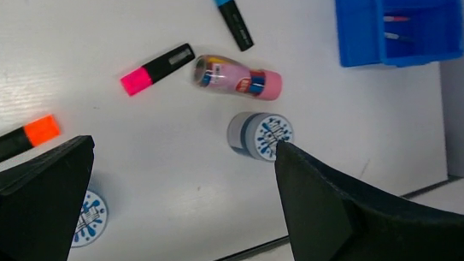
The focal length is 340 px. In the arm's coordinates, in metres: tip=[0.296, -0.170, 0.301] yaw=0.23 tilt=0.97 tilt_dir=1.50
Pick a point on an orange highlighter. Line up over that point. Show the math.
Orange highlighter: pixel (9, 144)
Where the gripper would land: (98, 126)
Offset right in the image ≈ -0.097 m
Offset up in the image ≈ -0.019 m
Image right, in the arm's axes = (cos(yaw), sin(yaw)) = (cos(0.23), sin(0.23)) = (0.974, 0.228)
Image up, in the arm's axes = (-sin(yaw), cos(yaw)) = (-0.228, 0.974)
Move = offset right × image right + offset up × image up = -0.097 × (0.974, 0.228) + (-0.019) × (-0.228, 0.974) = (-0.090, -0.041) m
New position = tip + move = (0.296, -0.170) + (-0.090, -0.041) = (0.206, -0.211) m
Distance to move = √((-0.090)² + (-0.041)²) = 0.099 m
Already lined up (within 0.02 m)? 0.099 ≥ 0.02, so no
